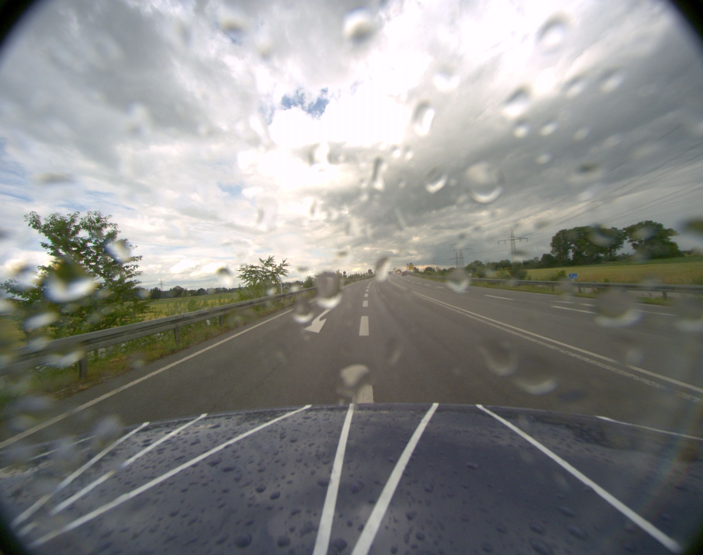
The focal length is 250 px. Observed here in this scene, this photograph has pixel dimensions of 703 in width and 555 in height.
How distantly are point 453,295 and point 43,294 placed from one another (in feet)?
67.3

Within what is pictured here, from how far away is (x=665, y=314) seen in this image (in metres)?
8.25

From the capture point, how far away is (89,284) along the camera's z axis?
940cm

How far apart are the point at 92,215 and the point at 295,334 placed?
10.3 metres

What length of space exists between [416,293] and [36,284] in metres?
20.7

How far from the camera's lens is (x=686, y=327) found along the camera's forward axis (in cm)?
657

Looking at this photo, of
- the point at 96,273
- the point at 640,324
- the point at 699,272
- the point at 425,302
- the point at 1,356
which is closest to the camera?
the point at 640,324

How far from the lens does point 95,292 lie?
10.1 m

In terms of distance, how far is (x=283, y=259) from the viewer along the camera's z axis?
30113 millimetres

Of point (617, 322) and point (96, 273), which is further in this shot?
point (96, 273)

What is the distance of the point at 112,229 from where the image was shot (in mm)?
10885

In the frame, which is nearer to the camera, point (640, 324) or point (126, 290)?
point (640, 324)

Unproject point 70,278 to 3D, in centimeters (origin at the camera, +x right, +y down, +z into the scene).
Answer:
(-1216, -6, 1063)

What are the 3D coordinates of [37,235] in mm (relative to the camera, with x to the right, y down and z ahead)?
(-12006, -1714, 9394)

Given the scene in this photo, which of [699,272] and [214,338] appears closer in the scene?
[214,338]

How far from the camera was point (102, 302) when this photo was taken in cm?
1050

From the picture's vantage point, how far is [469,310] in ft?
34.8

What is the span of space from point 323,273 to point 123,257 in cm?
5256

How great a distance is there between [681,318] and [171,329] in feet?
48.2

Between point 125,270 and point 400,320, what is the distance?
1273 centimetres

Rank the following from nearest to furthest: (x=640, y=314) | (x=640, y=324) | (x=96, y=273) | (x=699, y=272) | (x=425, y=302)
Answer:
1. (x=640, y=324)
2. (x=640, y=314)
3. (x=96, y=273)
4. (x=425, y=302)
5. (x=699, y=272)

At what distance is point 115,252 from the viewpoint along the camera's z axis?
480 inches

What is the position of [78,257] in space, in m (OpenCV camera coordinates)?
(-11.30, -0.95, 10.16)
